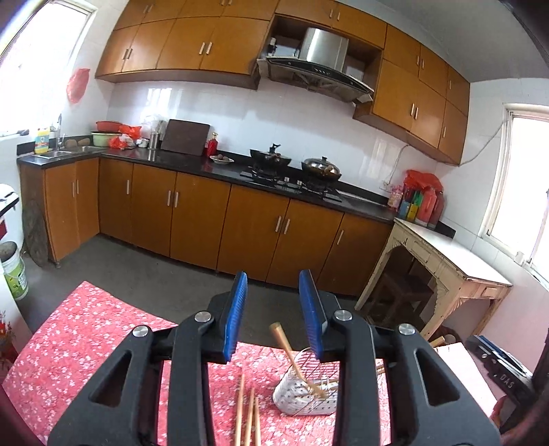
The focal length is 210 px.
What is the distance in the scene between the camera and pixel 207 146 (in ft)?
5.433

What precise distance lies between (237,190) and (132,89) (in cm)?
169.0

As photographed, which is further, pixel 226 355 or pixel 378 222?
pixel 378 222

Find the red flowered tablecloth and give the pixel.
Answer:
[69, 350]

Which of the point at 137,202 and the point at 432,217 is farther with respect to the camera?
the point at 432,217

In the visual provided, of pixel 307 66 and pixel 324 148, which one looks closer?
pixel 307 66

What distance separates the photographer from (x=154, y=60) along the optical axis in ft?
3.608

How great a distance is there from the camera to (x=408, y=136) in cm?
143.4

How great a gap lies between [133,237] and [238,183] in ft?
3.138

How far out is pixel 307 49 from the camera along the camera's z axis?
3.804ft

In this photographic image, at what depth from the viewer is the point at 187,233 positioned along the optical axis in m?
1.382

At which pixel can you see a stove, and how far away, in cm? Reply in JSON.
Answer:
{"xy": [292, 182], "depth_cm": 147.8}

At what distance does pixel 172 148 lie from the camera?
161.2cm

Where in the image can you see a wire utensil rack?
(305, 398)

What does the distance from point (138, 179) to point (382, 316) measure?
6.516 ft

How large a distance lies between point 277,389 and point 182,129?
1.881 meters

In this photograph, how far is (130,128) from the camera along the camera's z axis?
1.481 meters

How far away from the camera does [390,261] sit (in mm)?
1392

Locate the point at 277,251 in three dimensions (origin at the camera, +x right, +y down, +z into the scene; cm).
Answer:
(2.4, 19.7, 143.6)

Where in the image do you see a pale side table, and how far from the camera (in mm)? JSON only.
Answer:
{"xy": [446, 268], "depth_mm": 739}

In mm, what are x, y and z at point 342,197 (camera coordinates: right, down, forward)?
(541, -201, 1601)
